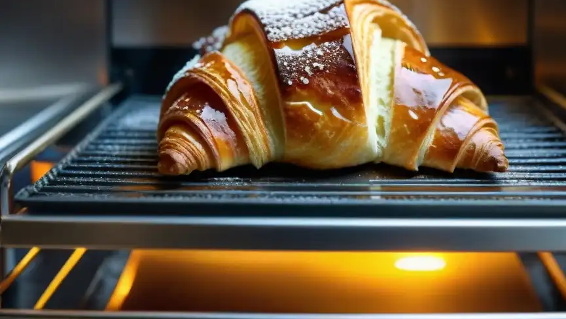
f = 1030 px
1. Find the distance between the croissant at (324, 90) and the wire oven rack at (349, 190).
4.4 centimeters
